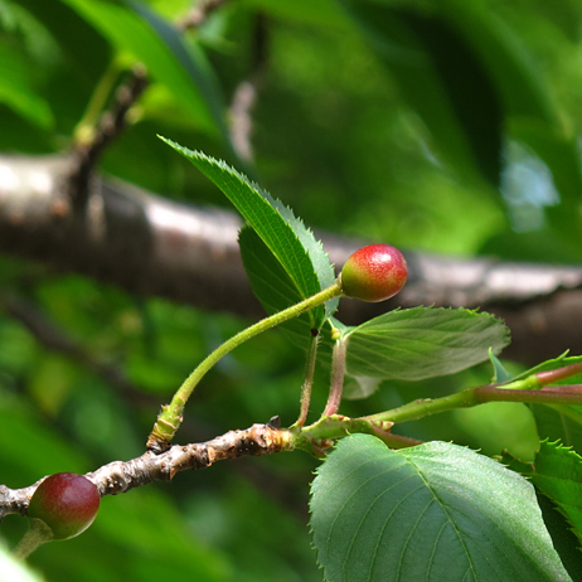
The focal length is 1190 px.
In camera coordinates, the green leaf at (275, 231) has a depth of 6.0 inches.
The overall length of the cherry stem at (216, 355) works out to 1.3 inches.
